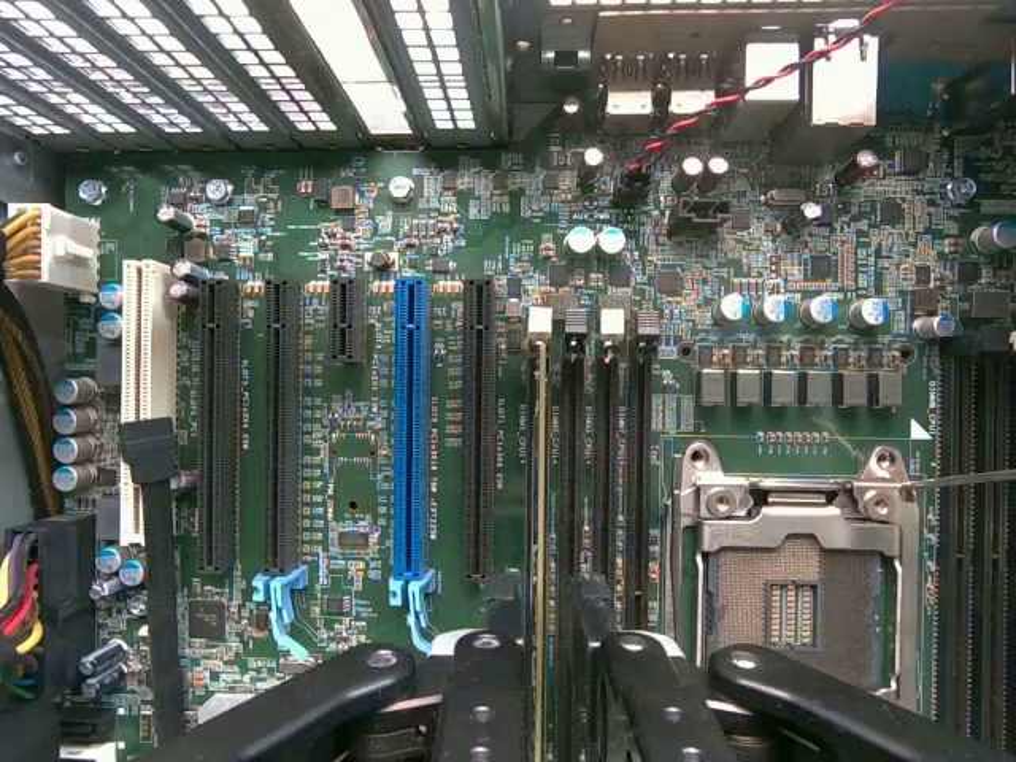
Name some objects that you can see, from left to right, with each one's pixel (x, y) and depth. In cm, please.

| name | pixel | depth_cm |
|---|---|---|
| silver cylindrical capacitor | [67, 478] | 19.2 |
| silver cylindrical capacitor | [80, 419] | 19.4 |
| silver cylindrical capacitor | [80, 389] | 19.4 |
| silver cylindrical capacitor | [81, 448] | 19.4 |
| white PCI slot | [150, 316] | 18.6 |
| silver cylindrical capacitor | [170, 216] | 18.8 |
| black PCIe slot | [219, 300] | 18.9 |
| black PCIe slot | [283, 299] | 18.8 |
| black PCIe slot | [480, 370] | 19.0 |
| silver cylindrical capacitor | [578, 242] | 18.6 |
| silver cylindrical capacitor | [591, 164] | 18.2 |
| silver cylindrical capacitor | [689, 172] | 18.1 |
| silver cylindrical capacitor | [731, 308] | 18.4 |
| silver cylindrical capacitor | [772, 310] | 18.3 |
| silver cylindrical capacitor | [804, 216] | 18.0 |
| silver cylindrical capacitor | [818, 311] | 18.3 |
| silver cylindrical capacitor | [864, 162] | 17.8 |
| silver cylindrical capacitor | [867, 313] | 18.2 |
| silver cylindrical capacitor | [940, 326] | 18.2 |
| silver cylindrical capacitor | [999, 237] | 18.1 |

